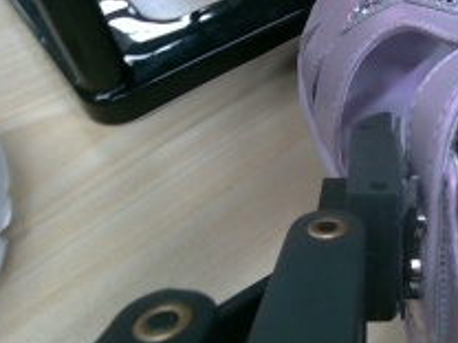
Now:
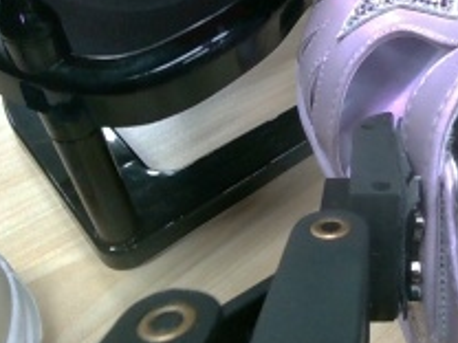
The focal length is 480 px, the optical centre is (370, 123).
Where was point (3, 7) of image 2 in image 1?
out of view
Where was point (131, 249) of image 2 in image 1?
[118, 99]
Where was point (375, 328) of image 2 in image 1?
hidden
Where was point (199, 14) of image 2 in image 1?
out of view
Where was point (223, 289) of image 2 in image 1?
[228, 151]
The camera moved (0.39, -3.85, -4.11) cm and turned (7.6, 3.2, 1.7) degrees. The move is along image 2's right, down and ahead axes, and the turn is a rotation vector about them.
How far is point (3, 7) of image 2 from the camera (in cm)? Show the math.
Same point in image 1: out of view, so can't triangulate
Depth by eye ≈ 13.2 cm
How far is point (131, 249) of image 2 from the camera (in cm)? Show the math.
Same point in image 1: (118, 99)
Lens distortion: small
Corrected for the turn = (118, 99) rotated by (-7.6, -3.2, -1.7) degrees = (82, 171)
Shift in y = 171 - 249 = -78 px
Pixels from centre = 171 - 123 = 48 px
Depth = (focal length * move down - pixels from centre * move ahead) / shift = (480 * (-3.85) - 48 * (-4.11)) / (-78) = (-1848 - (-197.28)) / (-78) = -1650.72 / (-78) = 21.2 cm
